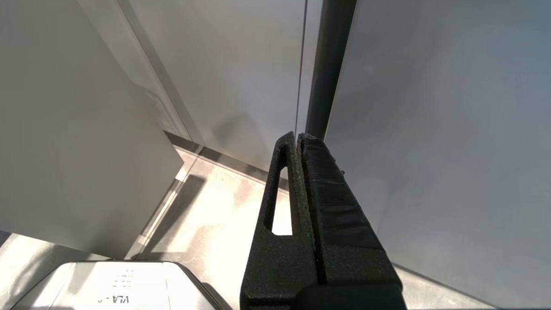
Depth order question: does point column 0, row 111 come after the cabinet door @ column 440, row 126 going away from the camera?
Yes.

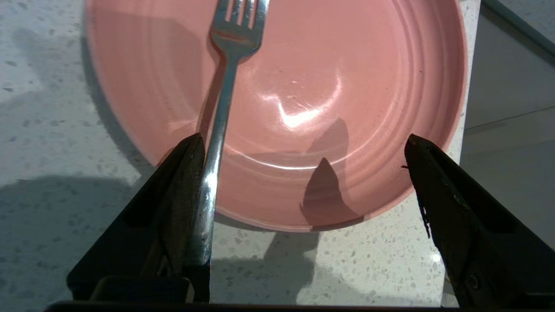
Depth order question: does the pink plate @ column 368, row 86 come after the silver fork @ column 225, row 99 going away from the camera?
Yes.

